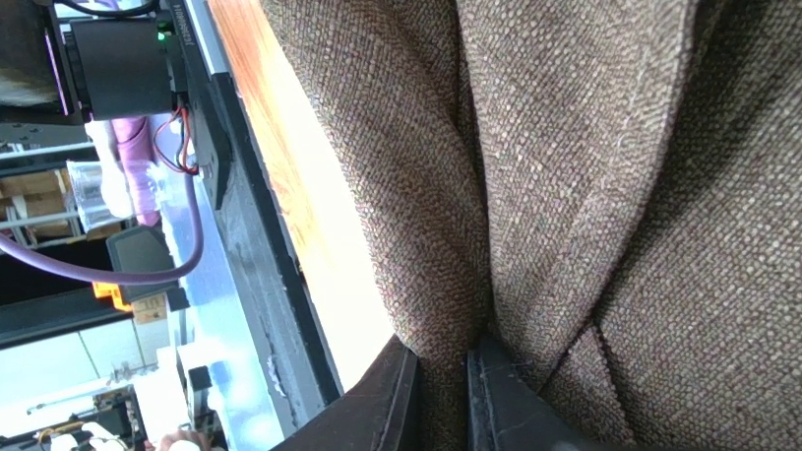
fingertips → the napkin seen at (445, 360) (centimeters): 2
